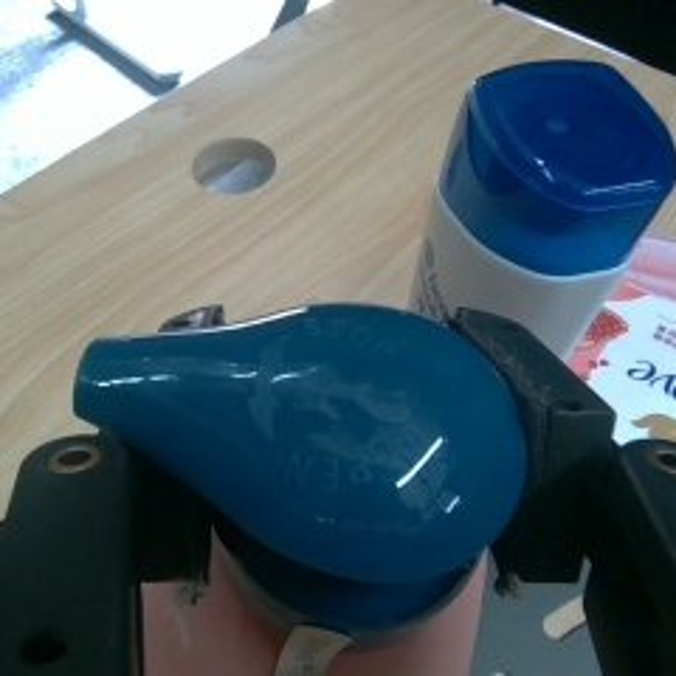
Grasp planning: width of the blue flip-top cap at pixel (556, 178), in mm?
Approximately 43 millimetres.
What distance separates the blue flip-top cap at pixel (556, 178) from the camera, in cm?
It's roughly 10.7 centimetres from the lens.
